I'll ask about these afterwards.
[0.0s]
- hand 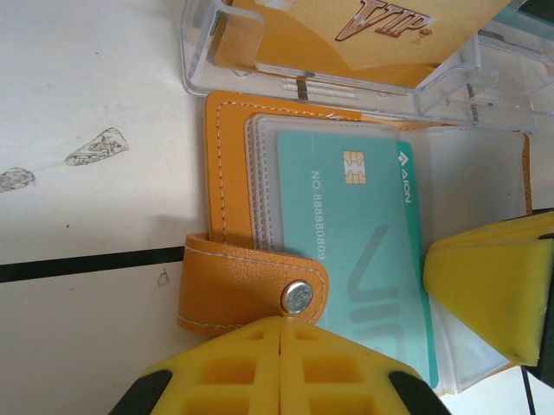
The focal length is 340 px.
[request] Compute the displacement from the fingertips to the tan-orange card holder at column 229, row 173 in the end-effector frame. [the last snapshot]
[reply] left 14 mm, up 39 mm, forward 22 mm
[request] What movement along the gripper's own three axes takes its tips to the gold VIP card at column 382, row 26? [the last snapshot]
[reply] right 31 mm, up 76 mm, forward 50 mm
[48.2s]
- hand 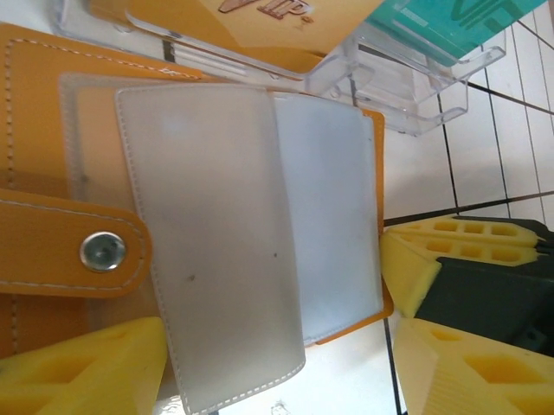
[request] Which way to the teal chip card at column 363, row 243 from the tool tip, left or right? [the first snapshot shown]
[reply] right
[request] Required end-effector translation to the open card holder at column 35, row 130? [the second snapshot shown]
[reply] left 63 mm, up 52 mm, forward 18 mm
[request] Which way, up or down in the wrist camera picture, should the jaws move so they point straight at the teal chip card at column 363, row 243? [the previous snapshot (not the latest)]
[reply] up
